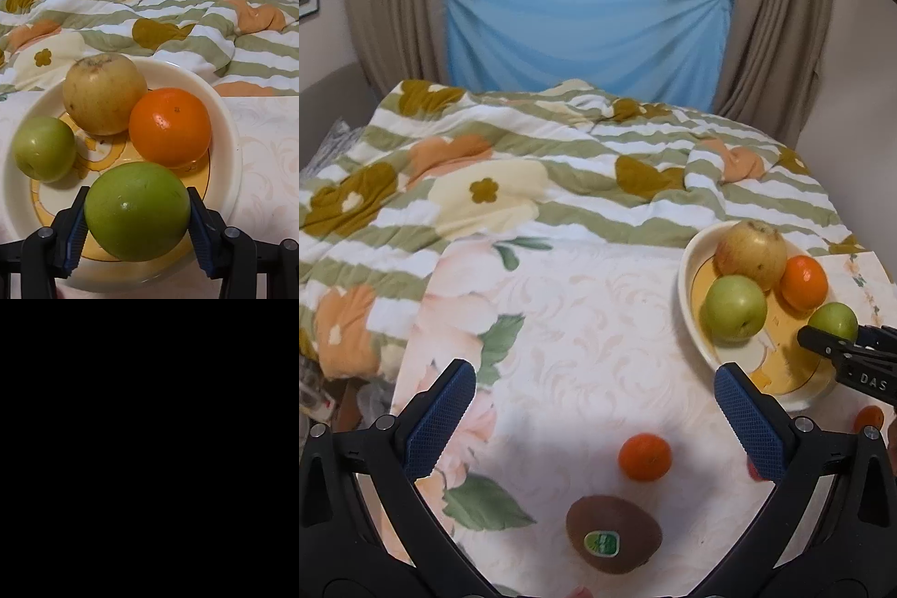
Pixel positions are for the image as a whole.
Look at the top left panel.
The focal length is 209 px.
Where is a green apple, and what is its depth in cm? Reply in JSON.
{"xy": [137, 212], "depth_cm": 8.1}
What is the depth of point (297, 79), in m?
0.354
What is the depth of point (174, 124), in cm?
12.9
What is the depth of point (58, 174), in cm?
15.3
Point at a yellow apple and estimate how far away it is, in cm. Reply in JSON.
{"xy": [105, 93], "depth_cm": 14.4}
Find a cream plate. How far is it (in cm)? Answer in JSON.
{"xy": [233, 145], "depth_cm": 13.0}
